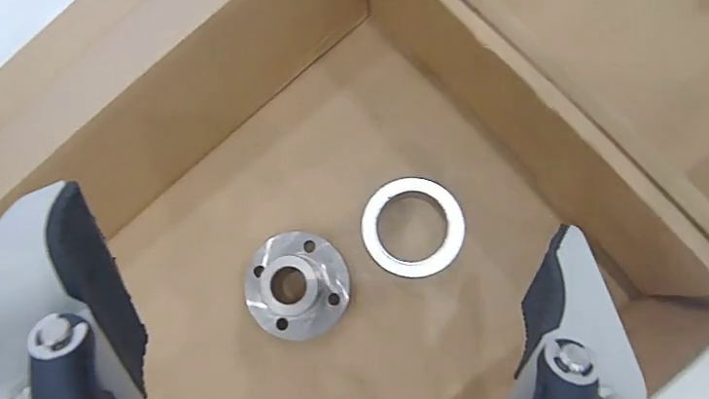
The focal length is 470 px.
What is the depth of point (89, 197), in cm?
24.5
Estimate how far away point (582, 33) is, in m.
0.240
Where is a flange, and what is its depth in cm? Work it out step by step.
Position in the image: (298, 285)
Edge pixels: (297, 231), (297, 340)
Apparent size = 340 - 231 = 109 px
Actual size ~ 5.6 cm
Depth = focal length * actual size / apparent size = 470 * 5.6 / 109 = 24.1 cm
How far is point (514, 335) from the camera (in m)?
0.222
